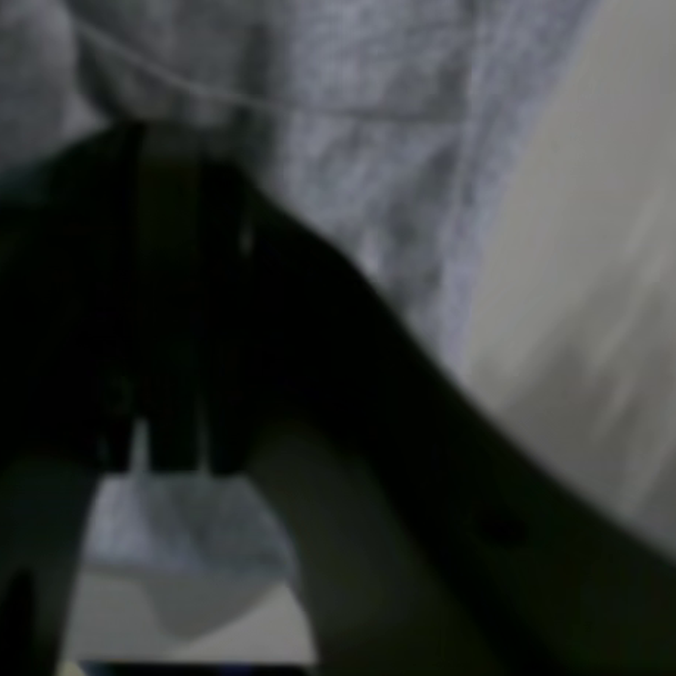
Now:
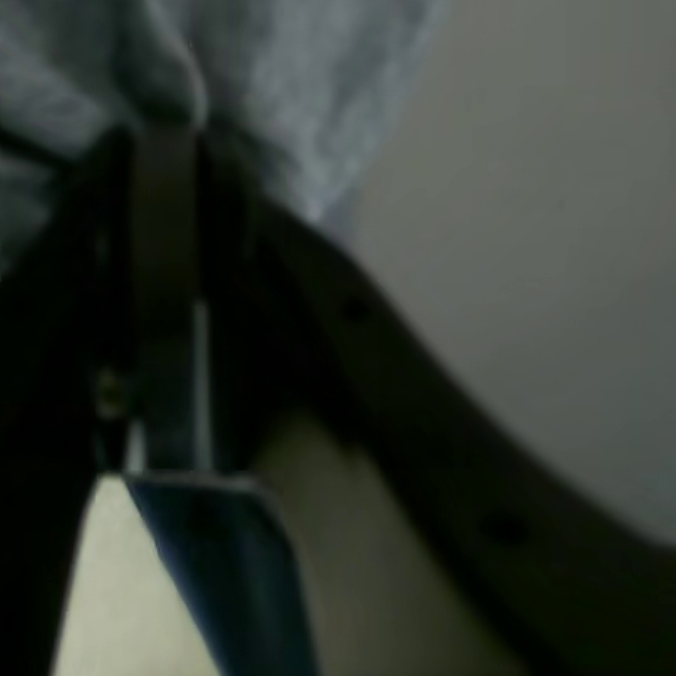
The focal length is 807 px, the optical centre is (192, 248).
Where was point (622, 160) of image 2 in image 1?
[623, 258]
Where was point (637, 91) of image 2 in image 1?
[652, 189]
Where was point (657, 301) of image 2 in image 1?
[597, 406]
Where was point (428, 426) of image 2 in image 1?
on the gripper
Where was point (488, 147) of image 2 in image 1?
[548, 223]
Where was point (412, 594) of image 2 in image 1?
on the gripper
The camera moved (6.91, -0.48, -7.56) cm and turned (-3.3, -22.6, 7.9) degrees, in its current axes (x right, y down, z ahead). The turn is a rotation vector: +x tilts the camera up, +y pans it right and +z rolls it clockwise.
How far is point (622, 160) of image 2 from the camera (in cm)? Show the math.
Same point in image 1: (623, 258)
Lens distortion: small
Corrected for the turn = (623, 258) rotated by (3.3, 22.6, -7.9) degrees = (1172, 95)
Disparity in x = 1172 - 622 = 550 px
Pixels from centre = 1172 - 192 = 980 px
Depth = (focal length · move right - pixels from centre · move ahead) / disparity = (807 · 6.91 - 980 · (-7.56)) / 550 = (5576.37 - (-7408.8)) / 550 = 12985.17 / 550 = 23.6 cm
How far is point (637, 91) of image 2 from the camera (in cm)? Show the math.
Same point in image 1: (652, 189)
Lens distortion: small
Corrected for the turn = (652, 189) rotated by (3.3, 22.6, -7.9) degrees = (1219, -12)
Disparity in x = 1219 - 637 = 582 px
Pixels from centre = 1219 - 192 = 1027 px
Depth = (focal length · move right - pixels from centre · move ahead) / disparity = (807 · 6.91 - 1027 · (-7.56)) / 582 = (5576.37 - (-7764.12)) / 582 = 13340.49 / 582 = 22.9 cm
